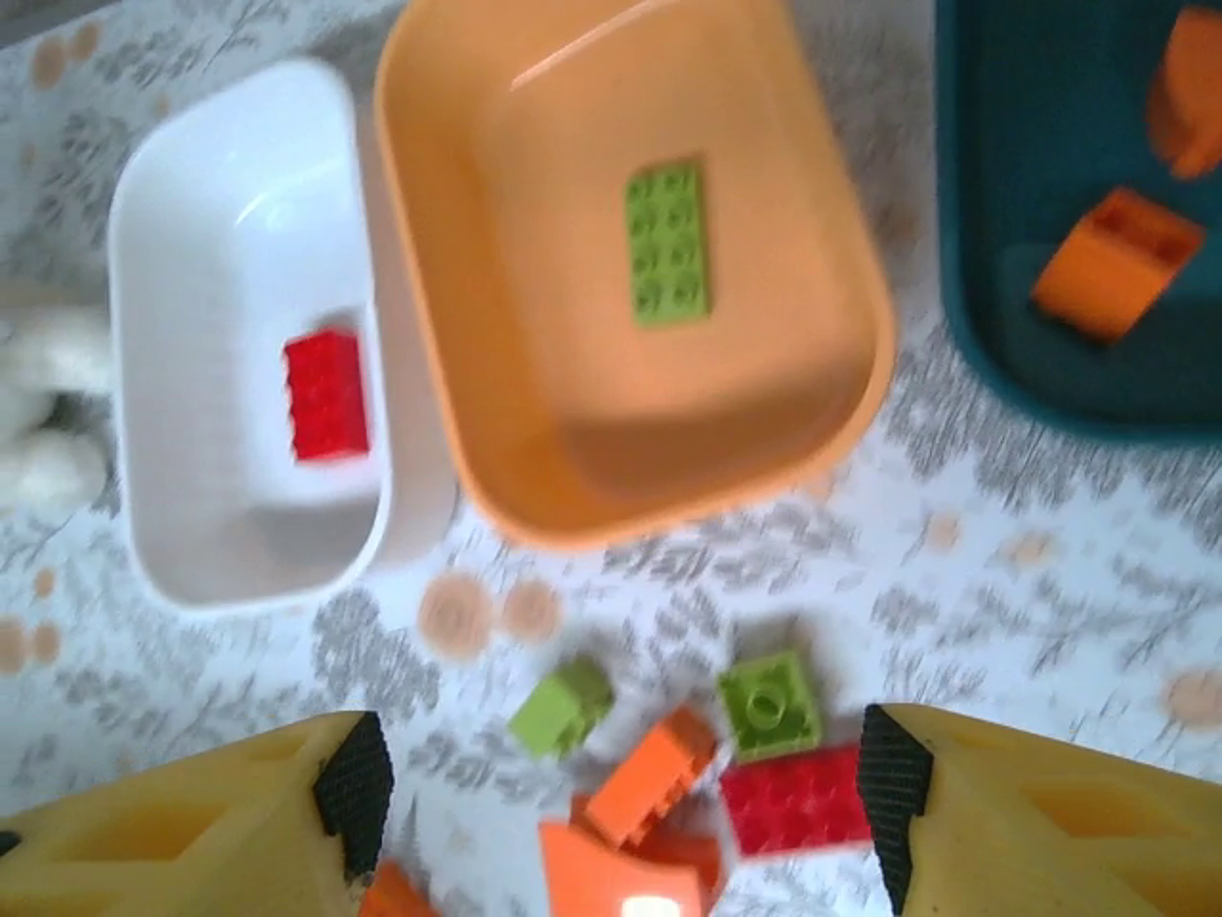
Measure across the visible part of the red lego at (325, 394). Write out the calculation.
Actual span ≈ 6.5 cm
Edges: (318, 330), (333, 461)
Apparent span = √((333 - 318)² + (461 - 330)²) = 132 px
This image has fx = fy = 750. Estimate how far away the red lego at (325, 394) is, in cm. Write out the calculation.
Distance = focal length · actual span / apparent span = 750 · 6.5 / 132 = 36.9 cm
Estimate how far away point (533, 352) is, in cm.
33.7
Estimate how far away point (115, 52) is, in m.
0.491
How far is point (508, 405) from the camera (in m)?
0.310
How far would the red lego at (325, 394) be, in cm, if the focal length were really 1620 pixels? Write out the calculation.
Distance = focal length · actual span / apparent span = 1620 · 6.5 / 132 = 79.8 cm
